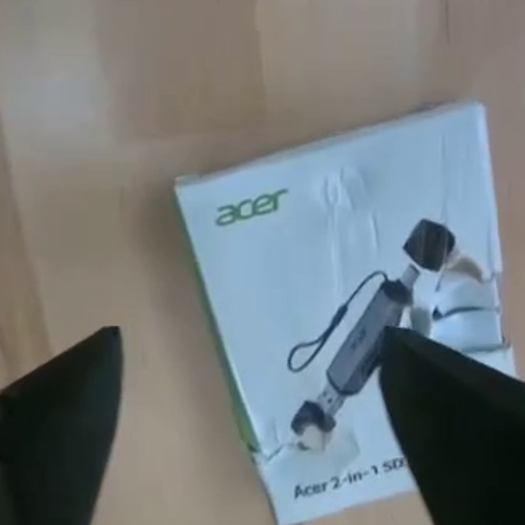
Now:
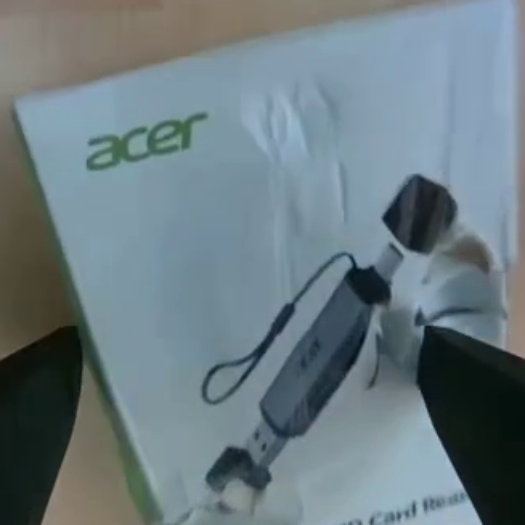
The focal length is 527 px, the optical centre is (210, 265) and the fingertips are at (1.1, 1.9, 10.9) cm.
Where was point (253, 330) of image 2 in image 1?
[320, 322]
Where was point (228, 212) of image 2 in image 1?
[302, 248]
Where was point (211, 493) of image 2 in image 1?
[294, 435]
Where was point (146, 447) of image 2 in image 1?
[250, 402]
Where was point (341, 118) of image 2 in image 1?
[372, 186]
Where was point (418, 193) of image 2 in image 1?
[426, 231]
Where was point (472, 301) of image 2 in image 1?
[473, 301]
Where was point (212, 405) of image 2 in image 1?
[295, 372]
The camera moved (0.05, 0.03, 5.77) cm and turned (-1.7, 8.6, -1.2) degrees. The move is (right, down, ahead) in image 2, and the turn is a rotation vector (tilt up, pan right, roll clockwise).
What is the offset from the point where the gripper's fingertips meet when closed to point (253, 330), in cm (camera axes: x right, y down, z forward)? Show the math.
In image 1: (320, 322)
Lens distortion: small
With the camera's turn undone = (320, 322) rotated by (1.7, -8.6, 1.2) degrees = (238, 307)
Disparity in y = 307 - 330 = -23 px
Pixels from centre = 307 - 265 = 42 px
Depth = (focal length * move down - pixels from centre * move ahead) / disparity = (527 * 0.03 - 42 * 5.77) / (-23) = (15.81 - 242.34) / (-23) = -226.53 / (-23) = 9.8 cm
Right of the camera = (x - centre x) * depth / focal length = (253 - 210) * 9.8 / 527 = 0.8 cm
Down from the camera = (y - centre y) * depth / focal length = (330 - 265) * 9.8 / 527 = 1.2 cm
From the fingertips = (right, down, depth) - fingertips = (0.8, 1.2, 9.8) - (1.1, 1.9, 10.9) = (-0.3, -0.7, -1.1) cm
Between the fingers? yes
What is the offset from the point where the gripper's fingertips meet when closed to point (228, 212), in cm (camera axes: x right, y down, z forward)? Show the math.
In image 1: (302, 248)
Lens distortion: small
With the camera's turn undone = (302, 248) rotated by (1.7, -8.6, 1.2) degrees = (223, 234)
Disparity in y = 234 - 212 = 22 px
Pixels from centre = 234 - 265 = -31 px
Depth = (focal length * move down - pixels from centre * move ahead) / disparity = (527 * 0.03 - (-31) * 5.77) / 22 = (15.81 - (-178.87)) / 22 = 194.68 / 22 = 8.8 cm
Right of the camera = (x - centre x) * depth / focal length = (228 - 210) * 8.8 / 527 = 0.3 cm
Down from the camera = (y - centre y) * depth / focal length = (212 - 265) * 8.8 / 527 = -0.9 cm
From the fingertips = (right, down, depth) - fingertips = (0.3, -0.9, 8.8) - (1.1, 1.9, 10.9) = (-0.8, -2.8, -2.1) cm
Between the fingers? no
